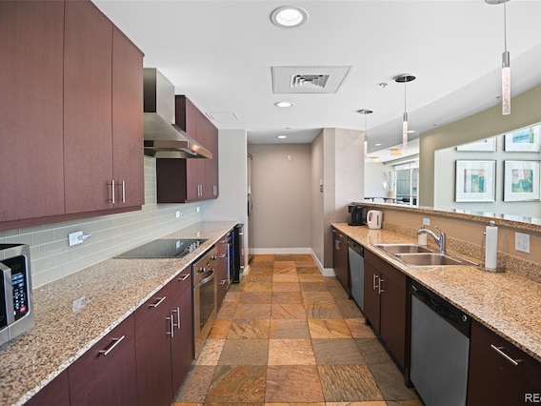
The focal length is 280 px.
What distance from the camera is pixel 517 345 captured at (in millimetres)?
947

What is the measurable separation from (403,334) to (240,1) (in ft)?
7.81

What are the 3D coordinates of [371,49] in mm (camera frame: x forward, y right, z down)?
(1991, 748, -1129)

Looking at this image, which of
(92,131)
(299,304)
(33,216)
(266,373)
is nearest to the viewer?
(33,216)

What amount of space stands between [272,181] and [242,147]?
1540 mm

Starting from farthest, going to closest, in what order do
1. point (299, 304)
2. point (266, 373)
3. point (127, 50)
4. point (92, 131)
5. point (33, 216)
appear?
1. point (299, 304)
2. point (266, 373)
3. point (127, 50)
4. point (92, 131)
5. point (33, 216)

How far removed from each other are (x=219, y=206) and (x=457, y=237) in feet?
11.4

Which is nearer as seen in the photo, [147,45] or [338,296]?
[147,45]

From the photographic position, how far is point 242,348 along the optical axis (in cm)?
252

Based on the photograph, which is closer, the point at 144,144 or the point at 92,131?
the point at 92,131

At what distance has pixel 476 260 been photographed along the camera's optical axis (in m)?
1.98

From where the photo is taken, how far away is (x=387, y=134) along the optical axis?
551 centimetres

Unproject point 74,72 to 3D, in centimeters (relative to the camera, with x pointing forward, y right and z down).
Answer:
(135, -93, -62)

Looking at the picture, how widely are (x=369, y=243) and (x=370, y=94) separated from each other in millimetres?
1600

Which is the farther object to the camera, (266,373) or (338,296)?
(338,296)

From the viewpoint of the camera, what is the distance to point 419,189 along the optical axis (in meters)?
5.57

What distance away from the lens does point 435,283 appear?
5.15 ft

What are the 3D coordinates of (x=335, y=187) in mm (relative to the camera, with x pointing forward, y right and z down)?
(4555, 1096, -262)

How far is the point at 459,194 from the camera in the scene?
4936 mm

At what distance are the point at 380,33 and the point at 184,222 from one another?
3.20 m

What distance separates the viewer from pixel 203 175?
147 inches

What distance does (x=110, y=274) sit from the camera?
1790 millimetres

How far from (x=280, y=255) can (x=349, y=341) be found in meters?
3.43
